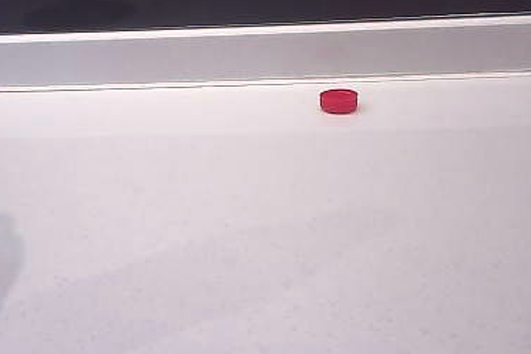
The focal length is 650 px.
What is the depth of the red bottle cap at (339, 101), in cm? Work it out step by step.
Actual size ≈ 3.1 cm
Edges: (321, 101), (356, 101)
Size in the image = 356 - 321 = 35 px
Distance from the camera = focal length * actual size / size in the image = 650 * 3.1 / 35 = 57.6 cm
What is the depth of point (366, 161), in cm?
47.3
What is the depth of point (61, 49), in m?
0.652
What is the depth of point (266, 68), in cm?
65.2
